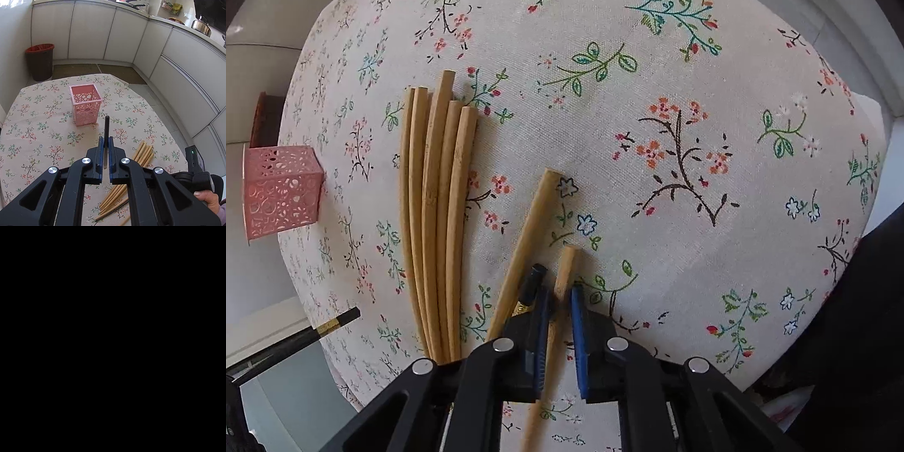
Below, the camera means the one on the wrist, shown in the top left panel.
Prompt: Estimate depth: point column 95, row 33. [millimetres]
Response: Looks like 844 mm.

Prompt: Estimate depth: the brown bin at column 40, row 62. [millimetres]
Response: Looks like 643 mm.

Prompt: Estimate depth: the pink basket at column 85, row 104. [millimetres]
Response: Looks like 252 mm.

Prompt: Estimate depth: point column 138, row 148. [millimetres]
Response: Looks like 314 mm.

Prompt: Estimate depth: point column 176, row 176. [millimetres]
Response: Looks like 149 mm.

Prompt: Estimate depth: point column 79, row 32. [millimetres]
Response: Looks like 777 mm.

